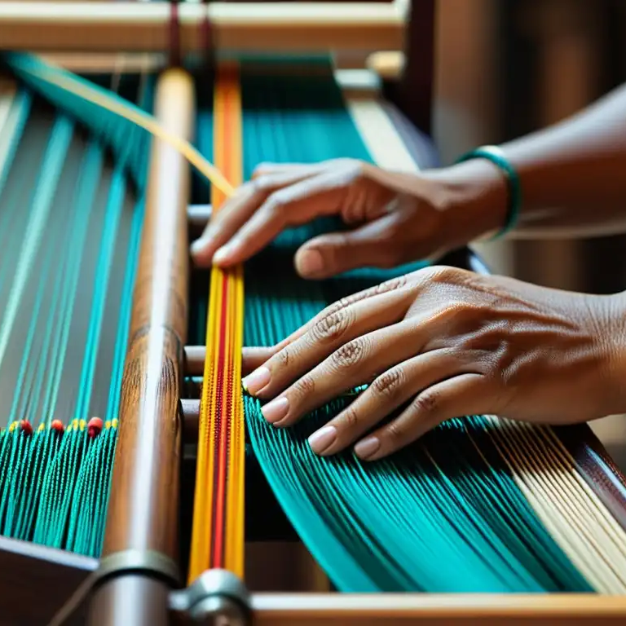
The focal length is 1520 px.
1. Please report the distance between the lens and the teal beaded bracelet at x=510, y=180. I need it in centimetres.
85.4
